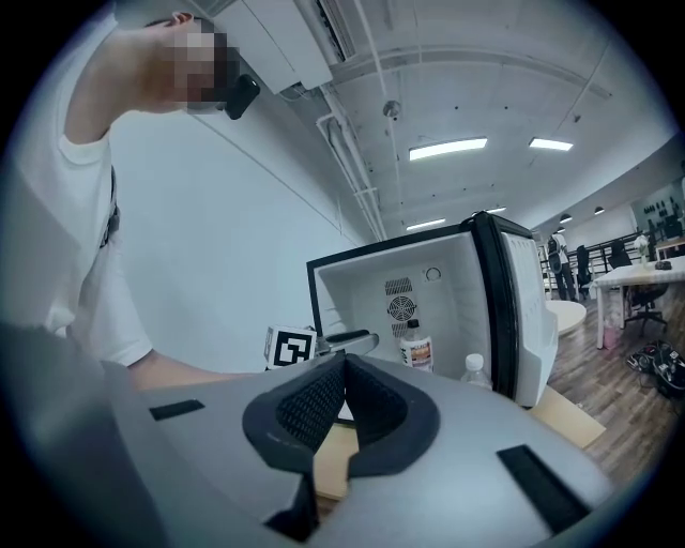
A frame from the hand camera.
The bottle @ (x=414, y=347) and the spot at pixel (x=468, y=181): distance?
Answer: The distance is about 525.2 cm.
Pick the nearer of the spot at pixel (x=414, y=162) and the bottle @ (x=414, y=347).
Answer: The bottle @ (x=414, y=347) is nearer.
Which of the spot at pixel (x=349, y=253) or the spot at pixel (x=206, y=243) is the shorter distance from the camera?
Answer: The spot at pixel (x=349, y=253) is closer to the camera.
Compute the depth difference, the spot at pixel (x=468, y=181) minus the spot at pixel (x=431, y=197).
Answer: Approximately -93.2 cm.
